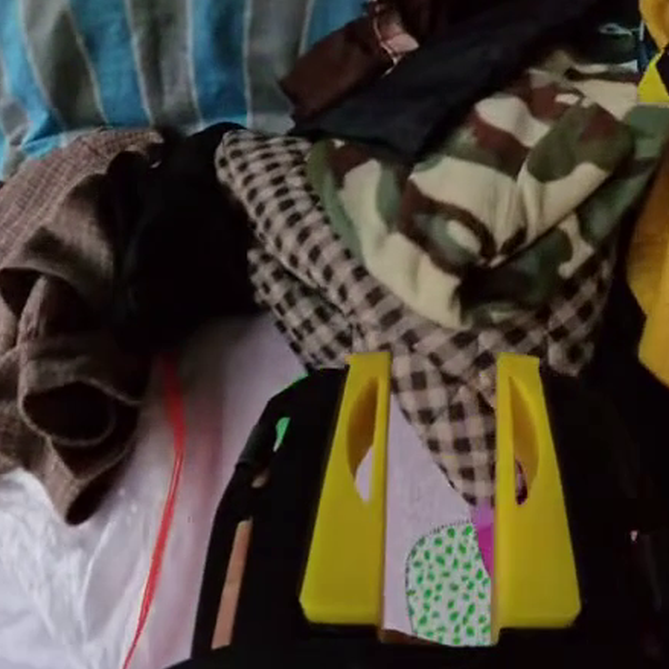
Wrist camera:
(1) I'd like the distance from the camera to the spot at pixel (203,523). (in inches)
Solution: ~10.2 in.
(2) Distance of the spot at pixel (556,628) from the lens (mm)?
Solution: ~52 mm.
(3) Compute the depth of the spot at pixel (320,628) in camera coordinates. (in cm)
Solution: ~5.9 cm.
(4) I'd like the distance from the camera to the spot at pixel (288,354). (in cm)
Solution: ~31.2 cm.
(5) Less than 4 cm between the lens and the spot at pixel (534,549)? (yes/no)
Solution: No.
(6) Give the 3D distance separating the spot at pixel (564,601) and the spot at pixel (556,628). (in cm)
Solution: ~0.5 cm.
